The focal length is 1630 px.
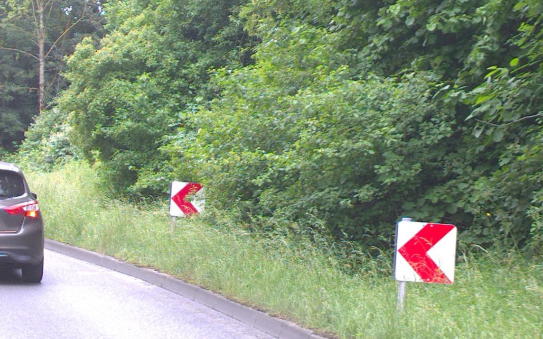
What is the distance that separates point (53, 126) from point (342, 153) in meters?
44.2

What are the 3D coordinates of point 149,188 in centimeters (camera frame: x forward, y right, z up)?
(3067, -230, -36)

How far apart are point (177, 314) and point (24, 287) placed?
131 inches

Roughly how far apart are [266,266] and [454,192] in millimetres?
2304

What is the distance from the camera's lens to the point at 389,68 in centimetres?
1951

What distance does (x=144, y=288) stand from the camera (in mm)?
20429

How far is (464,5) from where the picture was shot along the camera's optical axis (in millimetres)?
17516

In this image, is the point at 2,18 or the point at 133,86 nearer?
the point at 133,86

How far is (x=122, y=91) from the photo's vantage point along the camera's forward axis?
108ft

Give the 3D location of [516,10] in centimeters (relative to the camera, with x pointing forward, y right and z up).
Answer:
(1700, 254, 164)

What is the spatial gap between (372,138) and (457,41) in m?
1.85

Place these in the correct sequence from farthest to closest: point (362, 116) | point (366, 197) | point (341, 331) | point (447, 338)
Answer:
point (366, 197) → point (362, 116) → point (341, 331) → point (447, 338)

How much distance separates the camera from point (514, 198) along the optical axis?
1769cm

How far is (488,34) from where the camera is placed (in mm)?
18231

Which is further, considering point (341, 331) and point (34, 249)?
point (34, 249)

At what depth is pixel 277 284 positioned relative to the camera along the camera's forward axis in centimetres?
1604

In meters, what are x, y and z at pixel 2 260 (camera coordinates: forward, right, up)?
(19.22, -3.19, -1.06)

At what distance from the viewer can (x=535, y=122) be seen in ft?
58.9

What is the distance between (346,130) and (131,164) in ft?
43.0

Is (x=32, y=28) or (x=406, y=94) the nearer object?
(x=406, y=94)

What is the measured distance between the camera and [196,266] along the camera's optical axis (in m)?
20.0

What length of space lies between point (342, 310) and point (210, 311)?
362 cm

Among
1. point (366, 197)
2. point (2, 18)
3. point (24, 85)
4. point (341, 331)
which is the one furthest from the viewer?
point (24, 85)
